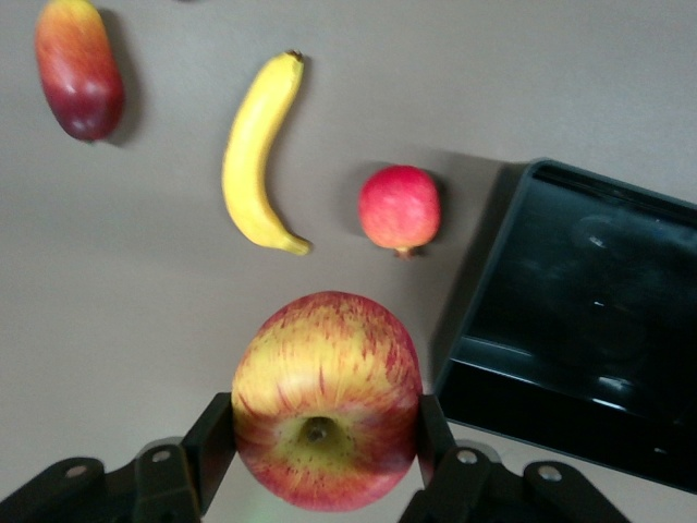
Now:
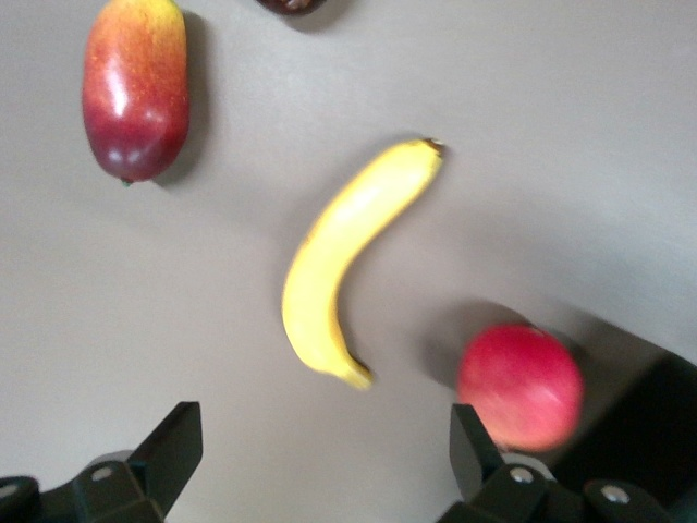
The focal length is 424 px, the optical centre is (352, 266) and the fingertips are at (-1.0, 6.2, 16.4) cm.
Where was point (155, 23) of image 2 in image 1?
[79, 18]
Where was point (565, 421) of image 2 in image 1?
[427, 212]
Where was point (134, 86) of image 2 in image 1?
[77, 67]
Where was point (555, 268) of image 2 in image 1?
[409, 123]
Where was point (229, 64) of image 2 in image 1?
[140, 39]
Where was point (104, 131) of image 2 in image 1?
[64, 105]
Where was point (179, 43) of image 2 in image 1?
[99, 29]
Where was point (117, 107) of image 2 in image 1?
[68, 85]
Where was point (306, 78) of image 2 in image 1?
[197, 34]
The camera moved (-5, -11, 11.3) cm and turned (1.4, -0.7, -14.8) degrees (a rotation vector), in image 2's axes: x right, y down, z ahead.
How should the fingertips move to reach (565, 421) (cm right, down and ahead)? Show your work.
Same point in image 1: (427, 212)
Lens distortion: small
Corrected for the turn = (427, 212) rotated by (-1.4, 0.7, 14.8) degrees = (442, 244)
Shift in y = 244 - 421 = -177 px
Pixels from centre = 244 - 266 = -22 px
Depth = (focal length * move down - pixels from centre * move ahead) / shift = (424 * (-11) - (-22) * 11.3) / (-177) = (-4664 - (-248.6)) / (-177) = -4415.4 / (-177) = 24.9 cm
Right of the camera ≈ 12.7 cm
Down from the camera ≈ 9.2 cm
Offset = (right, down, depth) - fingertips = (12.7, 9.2, 24.9) - (-1.0, 6.2, 16.4) = (13.7, 3.0, 8.5) cm
Between the fingers? no
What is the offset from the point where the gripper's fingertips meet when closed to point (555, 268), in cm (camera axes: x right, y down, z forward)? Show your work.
Same point in image 1: (409, 123)
Lens distortion: small
Corrected for the turn = (409, 123) rotated by (-1.4, 0.7, 14.8) degrees = (447, 154)
Shift in y = 154 - 268 = -114 px
Pixels from centre = 154 - 266 = -112 px
Depth = (focal length * move down - pixels from centre * move ahead) / shift = (424 * (-11) - (-112) * 11.3) / (-114) = (-4664 - (-1265.6)) / (-114) = -3398.4 / (-114) = 29.8 cm
Right of the camera ≈ 14.4 cm
Down from the camera ≈ 0.2 cm
Offset = (right, down, depth) - fingertips = (14.4, 0.2, 29.8) - (-1.0, 6.2, 16.4) = (15.4, -6.0, 13.4) cm
Between the fingers? no
